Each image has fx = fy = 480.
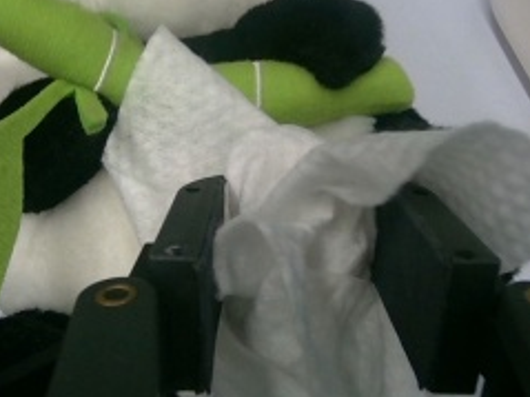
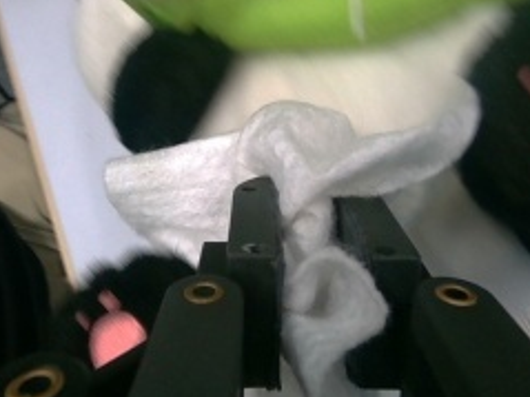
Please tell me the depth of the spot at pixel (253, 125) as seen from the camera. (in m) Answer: 0.106 m
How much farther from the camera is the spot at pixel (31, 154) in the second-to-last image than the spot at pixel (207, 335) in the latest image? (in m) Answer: 0.066 m
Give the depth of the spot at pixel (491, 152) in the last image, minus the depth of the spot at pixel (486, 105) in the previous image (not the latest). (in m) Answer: -0.144 m
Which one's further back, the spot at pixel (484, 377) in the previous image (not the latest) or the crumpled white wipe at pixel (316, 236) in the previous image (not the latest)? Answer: the crumpled white wipe at pixel (316, 236) in the previous image (not the latest)
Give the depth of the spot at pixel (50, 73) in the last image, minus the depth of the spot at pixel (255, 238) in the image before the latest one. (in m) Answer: 0.181 m
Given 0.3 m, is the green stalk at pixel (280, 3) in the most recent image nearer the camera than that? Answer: yes
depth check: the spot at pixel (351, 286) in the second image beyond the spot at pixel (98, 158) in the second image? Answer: no
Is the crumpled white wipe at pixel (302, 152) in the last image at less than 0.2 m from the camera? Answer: yes
